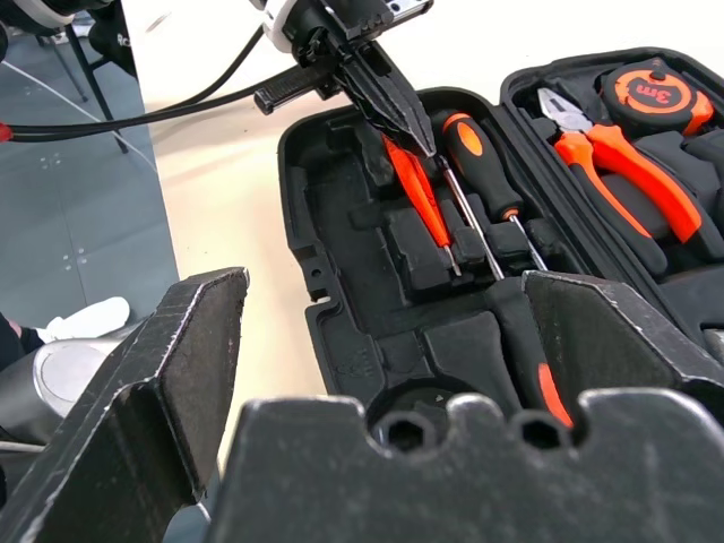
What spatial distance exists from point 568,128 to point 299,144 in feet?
0.545

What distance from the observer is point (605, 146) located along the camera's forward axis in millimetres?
261

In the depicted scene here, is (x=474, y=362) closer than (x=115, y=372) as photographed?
No

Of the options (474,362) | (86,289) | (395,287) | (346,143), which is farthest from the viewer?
(86,289)

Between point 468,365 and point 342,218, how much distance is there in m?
0.117

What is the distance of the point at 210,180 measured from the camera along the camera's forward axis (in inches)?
11.96

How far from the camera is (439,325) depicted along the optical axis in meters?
0.210

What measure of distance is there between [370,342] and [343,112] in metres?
0.156

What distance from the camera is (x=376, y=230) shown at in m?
0.260

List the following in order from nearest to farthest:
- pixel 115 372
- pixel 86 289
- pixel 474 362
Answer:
1. pixel 115 372
2. pixel 474 362
3. pixel 86 289

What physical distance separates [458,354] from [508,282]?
45 mm

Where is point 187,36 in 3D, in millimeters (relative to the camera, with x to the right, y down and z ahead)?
(-157, -213, 414)

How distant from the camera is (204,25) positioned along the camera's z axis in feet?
1.395

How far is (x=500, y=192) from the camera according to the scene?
0.819ft

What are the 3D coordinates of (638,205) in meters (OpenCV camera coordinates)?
(0.154, -0.034, 0.246)

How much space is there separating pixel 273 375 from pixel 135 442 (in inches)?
6.57

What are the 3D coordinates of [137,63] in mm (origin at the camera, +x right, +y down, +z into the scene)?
(-193, -178, 393)

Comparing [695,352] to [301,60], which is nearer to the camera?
[695,352]

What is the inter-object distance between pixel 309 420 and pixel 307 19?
0.238m

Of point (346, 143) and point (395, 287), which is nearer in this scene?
point (395, 287)

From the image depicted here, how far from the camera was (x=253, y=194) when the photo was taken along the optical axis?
0.293 metres

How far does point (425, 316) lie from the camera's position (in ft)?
0.742

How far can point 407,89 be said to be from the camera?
252mm
